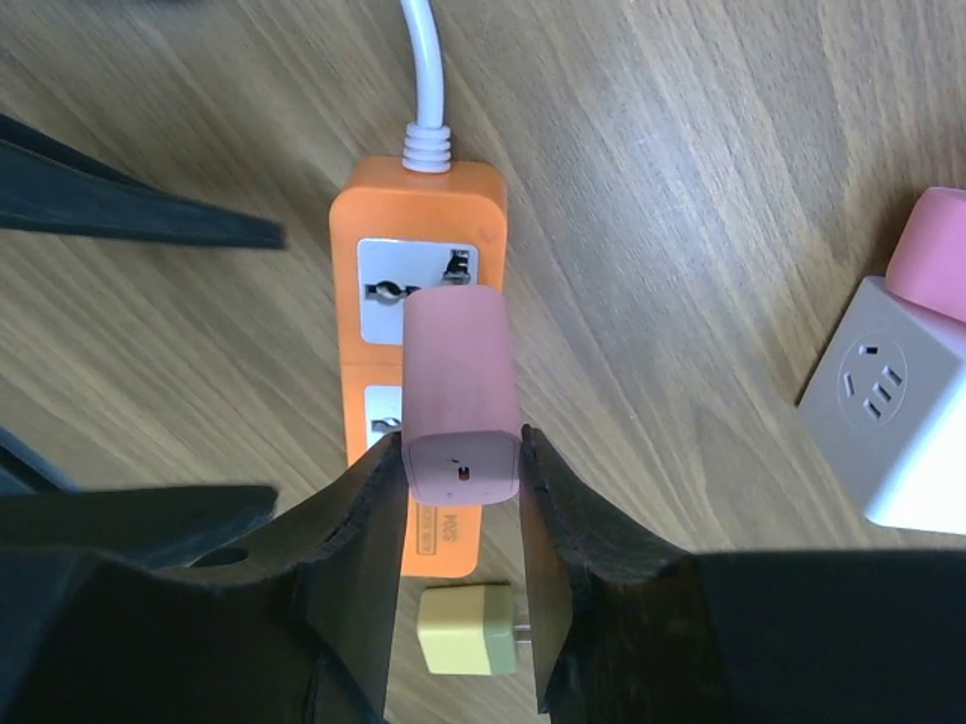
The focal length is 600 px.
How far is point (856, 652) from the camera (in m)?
0.03
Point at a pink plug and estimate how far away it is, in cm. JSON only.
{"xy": [461, 392], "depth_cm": 13.7}
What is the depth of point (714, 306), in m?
0.21
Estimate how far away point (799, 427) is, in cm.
23.5
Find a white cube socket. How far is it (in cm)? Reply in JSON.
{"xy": [891, 392], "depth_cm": 17.7}
